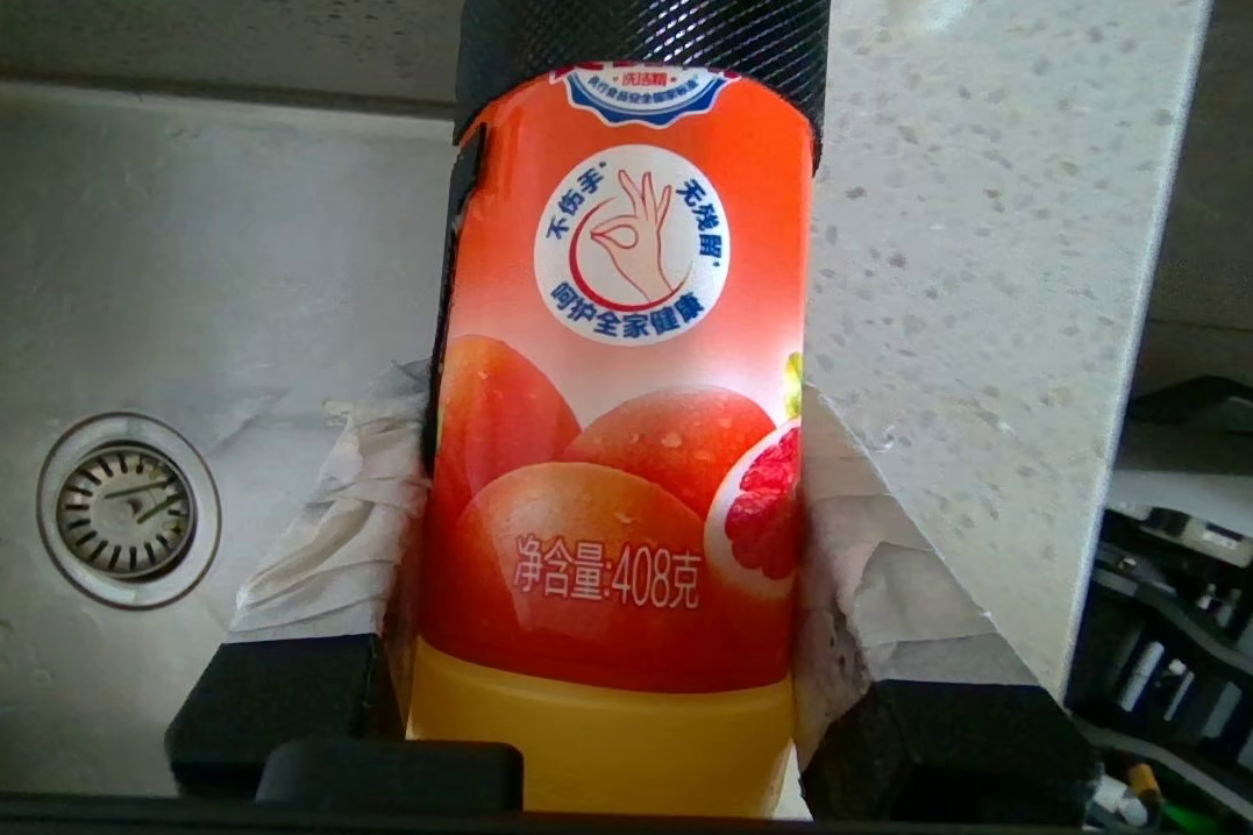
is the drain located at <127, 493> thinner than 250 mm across yes
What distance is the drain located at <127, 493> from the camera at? around 43.4 cm
